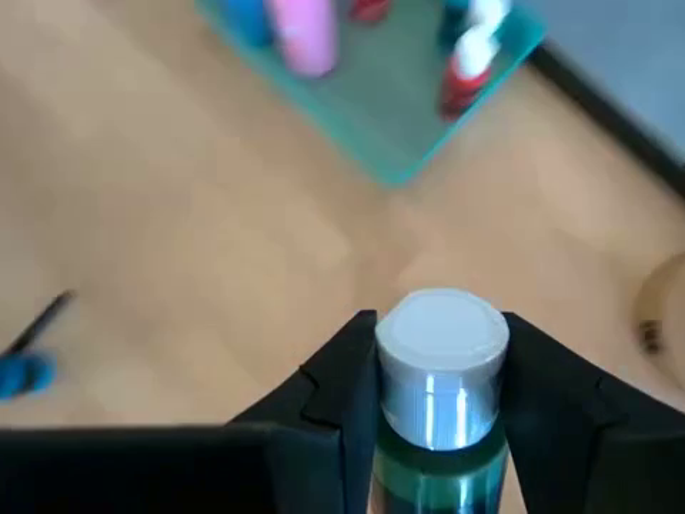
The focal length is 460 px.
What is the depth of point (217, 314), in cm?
39.2
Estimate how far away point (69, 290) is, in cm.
38.6
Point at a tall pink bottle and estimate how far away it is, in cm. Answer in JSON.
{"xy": [311, 23], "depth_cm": 34.7}
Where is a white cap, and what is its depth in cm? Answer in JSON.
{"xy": [443, 333], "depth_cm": 9.0}
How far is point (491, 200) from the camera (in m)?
0.423
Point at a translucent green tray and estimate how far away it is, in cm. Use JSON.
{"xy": [368, 102], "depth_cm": 42.8}
